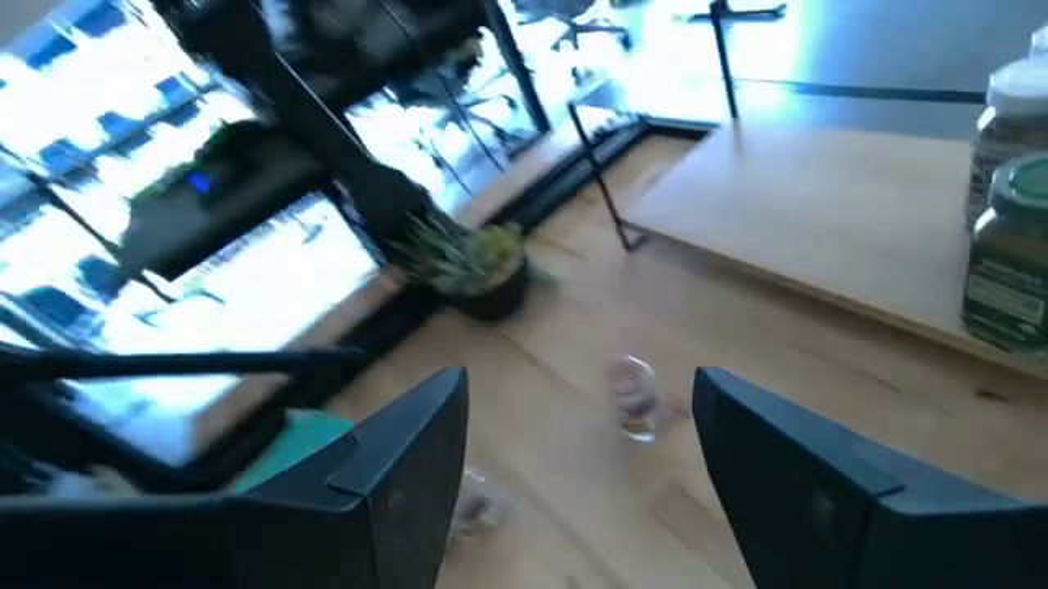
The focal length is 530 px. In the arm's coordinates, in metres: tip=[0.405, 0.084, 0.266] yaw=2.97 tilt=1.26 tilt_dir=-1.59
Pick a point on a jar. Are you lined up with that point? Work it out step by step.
Jar: at (1006, 287)
Where the gripper would land if lowered straight down: below the picture
Gap right in the picture ≈ 0.184 m
Gap up in the picture ≈ 0.148 m
Picture right, in the arm's axes = (cos(yaw), sin(yaw)) = (cos(2.97), sin(2.97)) = (-0.985, 0.171)
Picture up, in the arm's axes = (-sin(yaw), cos(yaw)) = (-0.171, -0.985)
Move = gap right × picture right + gap up × picture up = 0.184 × (-0.985, 0.171) + 0.148 × (-0.171, -0.985) = (-0.207, -0.114) m
New position = tip + move = (0.405, 0.084) + (-0.207, -0.114) = (0.198, -0.030) m
Distance to move = √((-0.207)² + (-0.114)²) = 0.236 m
Lined up (within 0.02 m)? 0.236 ≥ 0.02, so no
